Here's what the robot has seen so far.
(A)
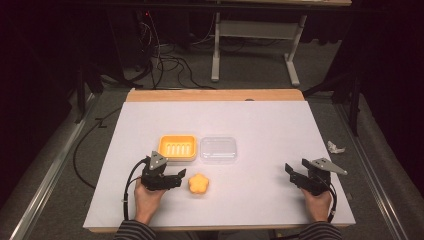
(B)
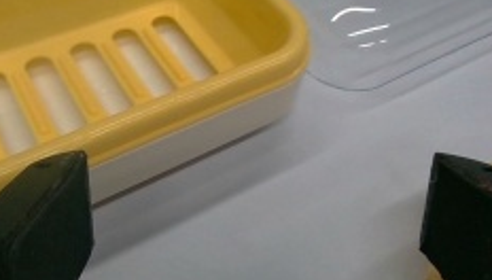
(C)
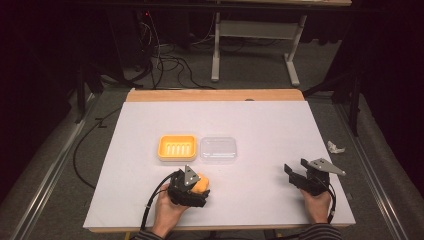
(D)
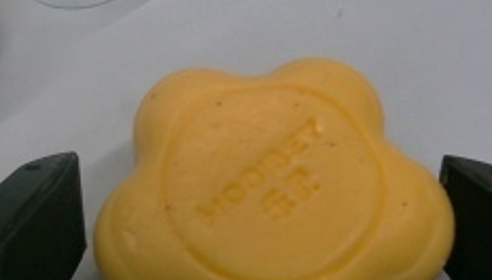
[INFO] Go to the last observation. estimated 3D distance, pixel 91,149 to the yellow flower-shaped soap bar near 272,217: 64 mm
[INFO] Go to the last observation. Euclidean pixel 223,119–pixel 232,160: 8 mm
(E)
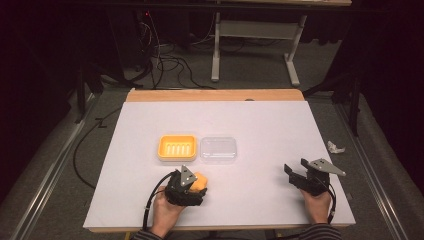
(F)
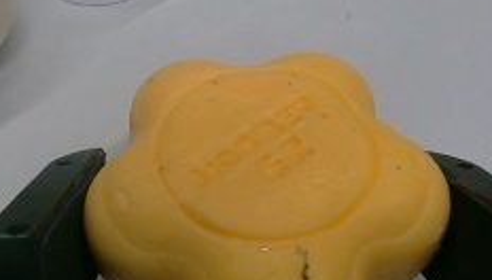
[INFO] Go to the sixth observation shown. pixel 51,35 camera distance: 143 mm
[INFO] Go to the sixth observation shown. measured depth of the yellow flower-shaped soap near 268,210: 65 mm
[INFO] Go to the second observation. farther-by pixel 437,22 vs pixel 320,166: 58 mm
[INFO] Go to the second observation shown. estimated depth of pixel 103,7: 183 mm
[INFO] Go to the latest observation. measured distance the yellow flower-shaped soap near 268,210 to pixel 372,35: 101 mm
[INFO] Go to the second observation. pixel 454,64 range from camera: 209 mm
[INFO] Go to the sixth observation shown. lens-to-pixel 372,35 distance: 148 mm
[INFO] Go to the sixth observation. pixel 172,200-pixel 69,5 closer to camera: Pixel 172,200
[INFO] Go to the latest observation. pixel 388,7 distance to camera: 154 mm
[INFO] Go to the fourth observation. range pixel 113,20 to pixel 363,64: 77 mm
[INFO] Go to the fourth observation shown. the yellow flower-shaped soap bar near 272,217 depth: 77 mm
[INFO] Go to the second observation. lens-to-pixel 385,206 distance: 160 mm
